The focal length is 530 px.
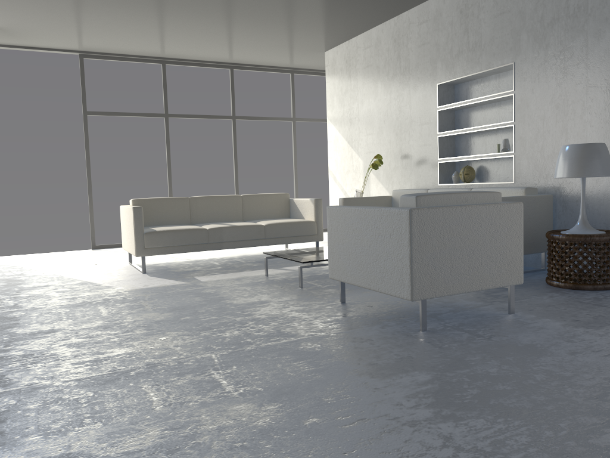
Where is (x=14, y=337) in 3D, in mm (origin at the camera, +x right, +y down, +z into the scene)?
(-1475, 549, 2683)

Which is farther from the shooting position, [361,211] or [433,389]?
[361,211]

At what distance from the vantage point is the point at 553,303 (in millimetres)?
3012

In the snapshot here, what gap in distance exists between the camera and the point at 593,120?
3.75 meters

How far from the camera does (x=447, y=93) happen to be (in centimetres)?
521

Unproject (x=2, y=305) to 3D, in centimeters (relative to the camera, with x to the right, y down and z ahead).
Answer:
(-200, 50, 348)

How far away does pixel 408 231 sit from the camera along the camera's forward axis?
2.47 m

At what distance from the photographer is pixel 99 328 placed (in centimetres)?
279

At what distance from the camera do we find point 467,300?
125 inches

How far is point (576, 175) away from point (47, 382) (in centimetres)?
315

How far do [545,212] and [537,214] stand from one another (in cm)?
9

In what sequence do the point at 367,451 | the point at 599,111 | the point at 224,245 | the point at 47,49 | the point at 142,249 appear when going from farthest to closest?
the point at 47,49, the point at 224,245, the point at 142,249, the point at 599,111, the point at 367,451

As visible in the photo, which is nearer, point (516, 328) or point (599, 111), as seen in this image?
point (516, 328)

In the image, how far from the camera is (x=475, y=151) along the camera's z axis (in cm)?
506

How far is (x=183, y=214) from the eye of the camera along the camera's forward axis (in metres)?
5.38

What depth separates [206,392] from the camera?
1860 mm

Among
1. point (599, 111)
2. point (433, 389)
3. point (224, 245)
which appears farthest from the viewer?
point (224, 245)

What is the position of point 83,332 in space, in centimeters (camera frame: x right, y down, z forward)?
(-115, 53, 273)

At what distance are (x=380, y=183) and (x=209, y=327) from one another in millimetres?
3778

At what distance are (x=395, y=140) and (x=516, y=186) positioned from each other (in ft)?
6.26

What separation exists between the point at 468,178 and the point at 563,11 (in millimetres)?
1598

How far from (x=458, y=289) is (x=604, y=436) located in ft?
3.90
